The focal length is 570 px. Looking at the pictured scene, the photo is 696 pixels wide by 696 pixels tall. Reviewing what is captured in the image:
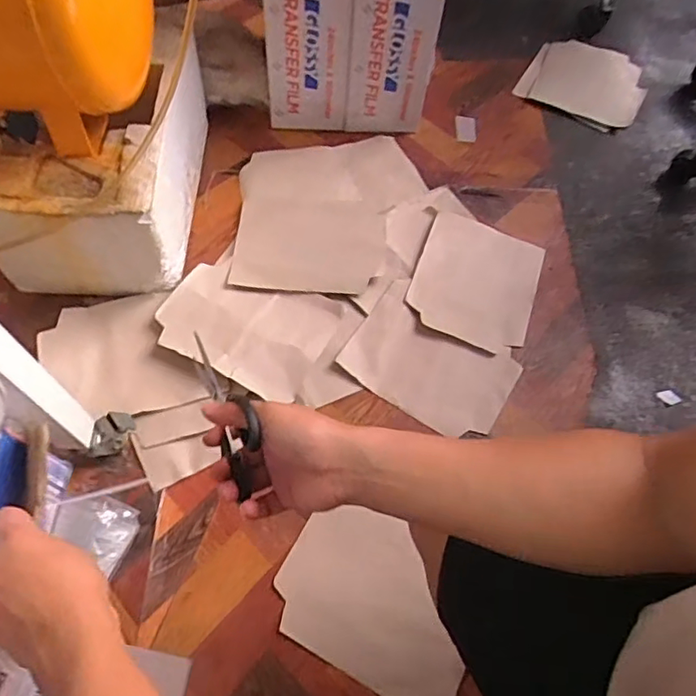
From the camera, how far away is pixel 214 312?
938 mm

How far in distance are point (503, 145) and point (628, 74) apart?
390 mm

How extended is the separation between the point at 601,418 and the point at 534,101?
2.520 feet

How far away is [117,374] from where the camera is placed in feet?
2.90

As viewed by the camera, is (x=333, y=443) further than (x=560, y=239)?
No

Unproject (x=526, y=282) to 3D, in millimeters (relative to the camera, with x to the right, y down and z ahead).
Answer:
(326, -120, 1037)

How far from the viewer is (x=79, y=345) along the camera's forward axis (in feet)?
2.93

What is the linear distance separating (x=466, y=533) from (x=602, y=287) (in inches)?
31.04

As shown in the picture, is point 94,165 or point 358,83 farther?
point 358,83

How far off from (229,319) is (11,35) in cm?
46.3

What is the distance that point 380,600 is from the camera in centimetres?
77.2

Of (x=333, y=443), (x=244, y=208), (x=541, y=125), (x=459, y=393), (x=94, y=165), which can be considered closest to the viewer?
(x=333, y=443)

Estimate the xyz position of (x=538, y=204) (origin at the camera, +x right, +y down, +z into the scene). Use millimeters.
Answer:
(386, -290, 1148)

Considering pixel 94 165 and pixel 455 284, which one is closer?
pixel 94 165

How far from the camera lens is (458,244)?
1.06 meters

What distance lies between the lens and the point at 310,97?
1130 millimetres

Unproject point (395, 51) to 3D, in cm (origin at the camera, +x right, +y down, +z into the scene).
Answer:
(8.7, -54.7, 104.4)

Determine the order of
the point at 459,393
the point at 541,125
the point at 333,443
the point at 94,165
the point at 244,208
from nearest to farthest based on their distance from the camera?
1. the point at 333,443
2. the point at 94,165
3. the point at 459,393
4. the point at 244,208
5. the point at 541,125

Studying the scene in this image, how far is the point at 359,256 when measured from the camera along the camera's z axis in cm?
102.8

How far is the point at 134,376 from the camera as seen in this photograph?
0.89m

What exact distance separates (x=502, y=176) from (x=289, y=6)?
522 millimetres

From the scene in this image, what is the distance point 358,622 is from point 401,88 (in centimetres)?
96.4

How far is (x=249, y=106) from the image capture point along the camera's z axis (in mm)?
1200
